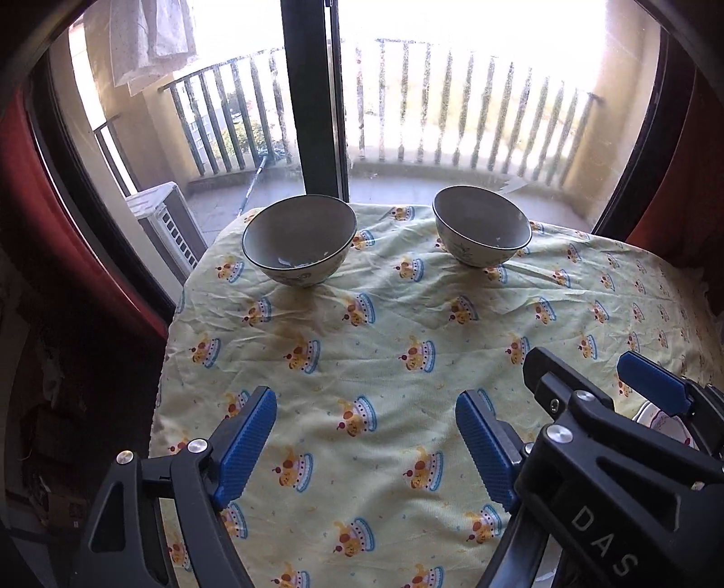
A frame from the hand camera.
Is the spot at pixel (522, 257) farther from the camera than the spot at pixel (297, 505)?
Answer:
Yes
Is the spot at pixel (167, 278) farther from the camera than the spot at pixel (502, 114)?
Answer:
Yes
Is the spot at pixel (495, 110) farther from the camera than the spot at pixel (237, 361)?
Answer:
Yes
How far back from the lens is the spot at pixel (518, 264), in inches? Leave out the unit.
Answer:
13.6
